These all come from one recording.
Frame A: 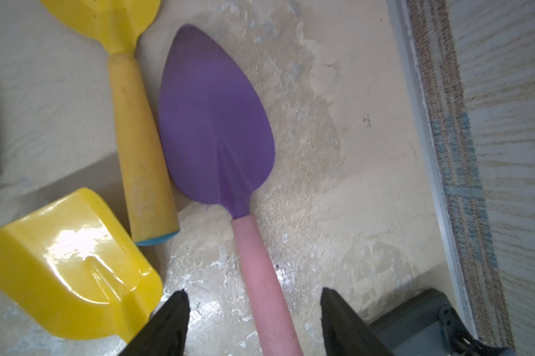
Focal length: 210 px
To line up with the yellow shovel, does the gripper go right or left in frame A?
Left.
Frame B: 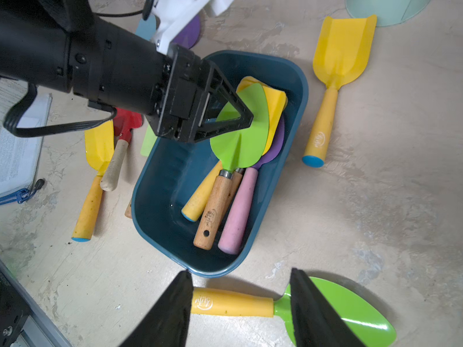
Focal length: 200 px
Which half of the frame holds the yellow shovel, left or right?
Right.
